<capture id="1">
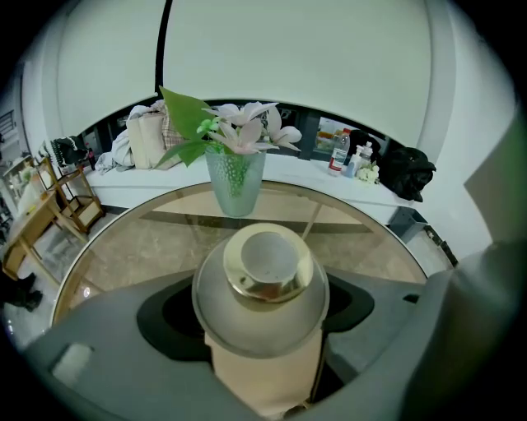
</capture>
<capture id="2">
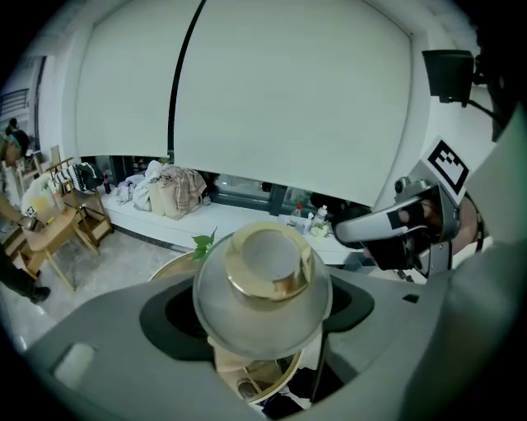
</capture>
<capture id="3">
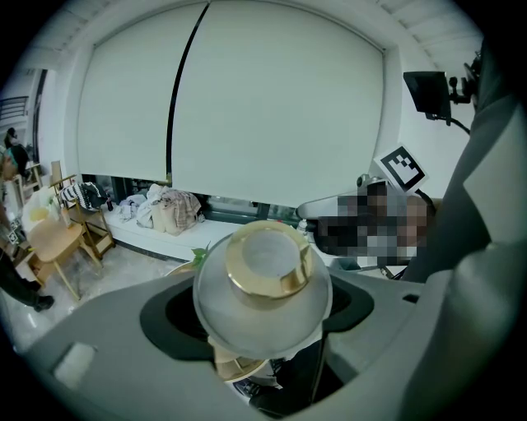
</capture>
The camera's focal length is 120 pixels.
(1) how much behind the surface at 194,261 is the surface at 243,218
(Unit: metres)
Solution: about 0.694 m
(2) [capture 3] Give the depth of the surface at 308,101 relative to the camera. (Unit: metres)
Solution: about 0.722 m
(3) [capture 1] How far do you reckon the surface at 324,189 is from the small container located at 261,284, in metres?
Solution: about 0.550 m
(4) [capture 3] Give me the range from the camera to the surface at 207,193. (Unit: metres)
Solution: about 0.968 m
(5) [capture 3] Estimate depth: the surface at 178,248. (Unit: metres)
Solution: about 0.950 m
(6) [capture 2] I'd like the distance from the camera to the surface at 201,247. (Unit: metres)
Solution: about 0.426 m
